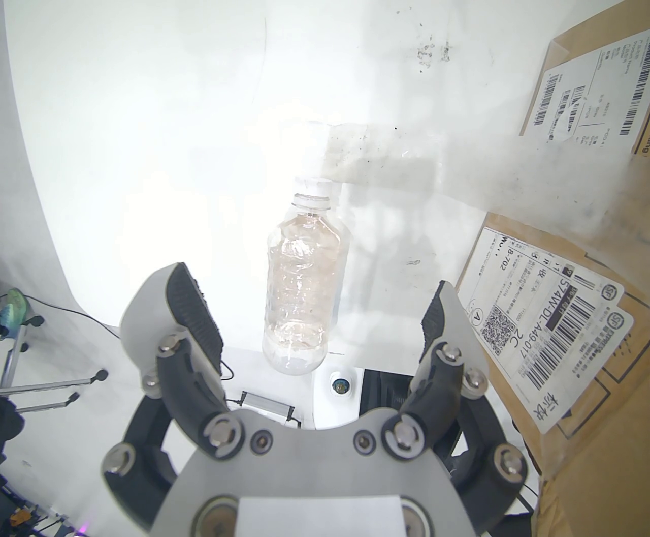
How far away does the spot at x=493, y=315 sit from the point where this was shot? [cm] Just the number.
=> 17.9
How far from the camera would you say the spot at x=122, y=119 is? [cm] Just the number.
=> 21.3
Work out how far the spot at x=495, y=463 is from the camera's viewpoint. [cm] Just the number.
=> 6.0
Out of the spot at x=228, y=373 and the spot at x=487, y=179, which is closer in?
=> spot at x=487, y=179
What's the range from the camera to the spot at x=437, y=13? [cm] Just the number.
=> 15.7
